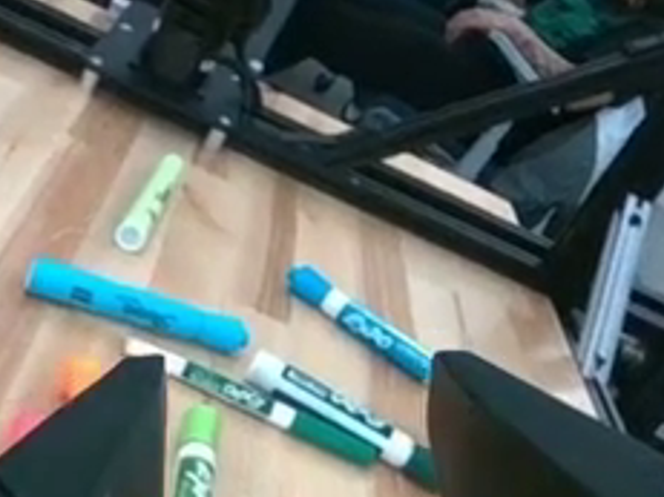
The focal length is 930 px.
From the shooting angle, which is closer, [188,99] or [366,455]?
[366,455]

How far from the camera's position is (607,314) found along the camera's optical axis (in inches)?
28.78

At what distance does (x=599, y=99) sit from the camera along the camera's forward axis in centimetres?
72.5

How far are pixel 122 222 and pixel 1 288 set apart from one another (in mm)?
103

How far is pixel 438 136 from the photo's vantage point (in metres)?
0.736

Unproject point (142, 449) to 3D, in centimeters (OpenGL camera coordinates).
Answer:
(-1.7, -1.8, -8.4)

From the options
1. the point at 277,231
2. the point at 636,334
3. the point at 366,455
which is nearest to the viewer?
the point at 366,455

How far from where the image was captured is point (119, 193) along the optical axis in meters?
0.586

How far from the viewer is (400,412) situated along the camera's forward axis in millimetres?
539

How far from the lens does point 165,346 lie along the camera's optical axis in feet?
1.567

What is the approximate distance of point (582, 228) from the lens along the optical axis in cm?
77.5

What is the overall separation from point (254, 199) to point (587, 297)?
0.292m

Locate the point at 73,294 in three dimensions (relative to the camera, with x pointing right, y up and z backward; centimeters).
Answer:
(-13.1, -2.3, -45.7)

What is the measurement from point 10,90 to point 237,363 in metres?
0.281

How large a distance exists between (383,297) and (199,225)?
5.44 inches

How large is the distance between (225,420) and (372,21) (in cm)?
204.3

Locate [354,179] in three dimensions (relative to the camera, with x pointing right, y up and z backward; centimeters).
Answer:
(1.6, 5.5, -75.5)

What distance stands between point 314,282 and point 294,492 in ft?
0.582

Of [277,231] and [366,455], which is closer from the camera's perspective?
[366,455]

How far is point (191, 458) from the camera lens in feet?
1.297

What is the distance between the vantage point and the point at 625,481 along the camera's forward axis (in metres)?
0.077

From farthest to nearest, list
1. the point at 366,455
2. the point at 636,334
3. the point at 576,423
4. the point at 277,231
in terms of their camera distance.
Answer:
the point at 636,334, the point at 277,231, the point at 366,455, the point at 576,423

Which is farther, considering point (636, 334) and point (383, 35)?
point (383, 35)
